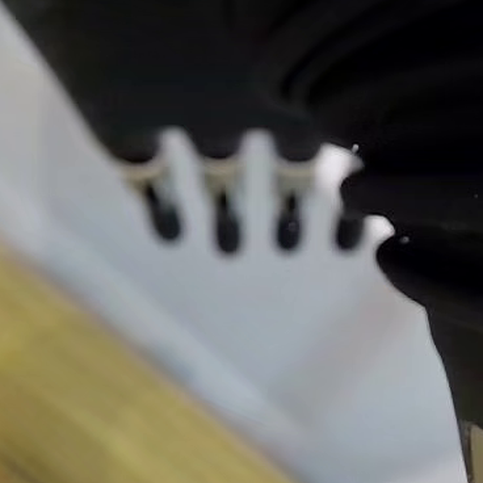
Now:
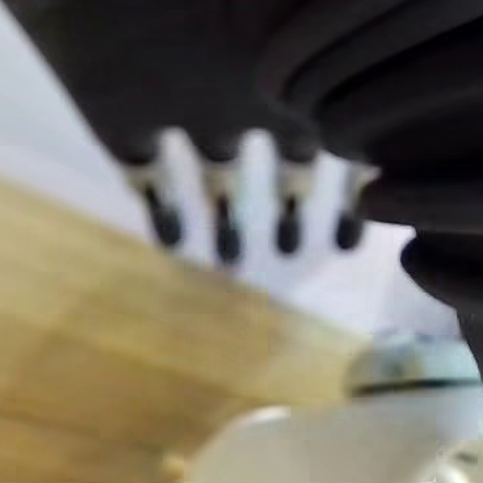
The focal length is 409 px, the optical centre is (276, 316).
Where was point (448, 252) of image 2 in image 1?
on the gripper
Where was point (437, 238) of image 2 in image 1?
on the gripper
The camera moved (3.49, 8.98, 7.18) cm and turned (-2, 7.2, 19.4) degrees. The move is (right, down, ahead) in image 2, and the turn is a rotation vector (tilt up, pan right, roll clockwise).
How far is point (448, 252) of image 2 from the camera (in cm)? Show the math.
Match in image 1: it moves with the camera, so can't triangulate
Depth: about 7.4 cm
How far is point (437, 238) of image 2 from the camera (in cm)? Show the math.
Match in image 1: it moves with the camera, so can't triangulate
Depth: about 7.5 cm
